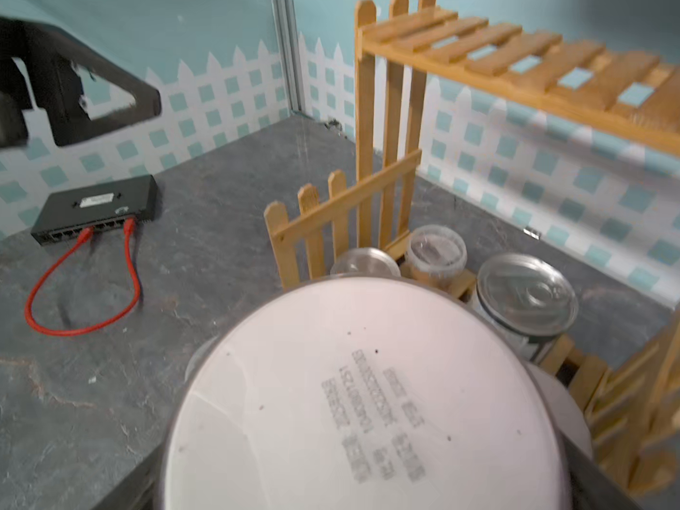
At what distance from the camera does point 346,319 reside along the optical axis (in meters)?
0.096

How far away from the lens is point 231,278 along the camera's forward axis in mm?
467

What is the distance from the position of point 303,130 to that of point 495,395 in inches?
29.47

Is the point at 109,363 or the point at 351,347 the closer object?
the point at 351,347

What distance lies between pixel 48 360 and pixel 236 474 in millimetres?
463

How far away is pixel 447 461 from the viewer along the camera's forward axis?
0.209 feet

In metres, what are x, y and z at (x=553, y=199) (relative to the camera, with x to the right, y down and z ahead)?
(0.338, -0.082, 0.491)

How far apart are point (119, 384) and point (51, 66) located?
0.297 meters

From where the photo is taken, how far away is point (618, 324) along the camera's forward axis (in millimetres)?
390

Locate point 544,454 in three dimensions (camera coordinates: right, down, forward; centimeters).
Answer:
(4.1, 3.7, 6.4)

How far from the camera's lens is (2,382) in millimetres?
382

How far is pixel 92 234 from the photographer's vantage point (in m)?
0.536

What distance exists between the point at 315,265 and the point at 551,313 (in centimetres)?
23.2

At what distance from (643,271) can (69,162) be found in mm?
944

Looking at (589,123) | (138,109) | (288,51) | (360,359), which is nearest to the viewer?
(360,359)

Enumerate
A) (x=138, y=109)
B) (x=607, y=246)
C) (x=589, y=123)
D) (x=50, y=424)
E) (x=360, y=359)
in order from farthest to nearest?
(x=607, y=246)
(x=50, y=424)
(x=138, y=109)
(x=589, y=123)
(x=360, y=359)

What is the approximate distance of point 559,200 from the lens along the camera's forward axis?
1.586 ft

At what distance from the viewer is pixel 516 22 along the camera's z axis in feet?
1.369

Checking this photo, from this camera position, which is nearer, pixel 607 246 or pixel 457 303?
pixel 457 303

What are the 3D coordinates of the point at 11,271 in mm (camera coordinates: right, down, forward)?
(-467, 22, 493)

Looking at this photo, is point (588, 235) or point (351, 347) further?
point (588, 235)

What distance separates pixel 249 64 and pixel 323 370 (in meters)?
0.794

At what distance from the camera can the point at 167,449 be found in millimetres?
70
